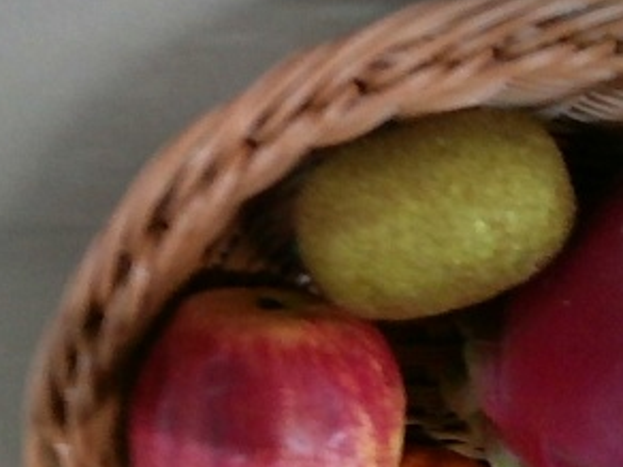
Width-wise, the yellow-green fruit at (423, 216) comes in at 4 cm.
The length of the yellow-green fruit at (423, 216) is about 6 cm.
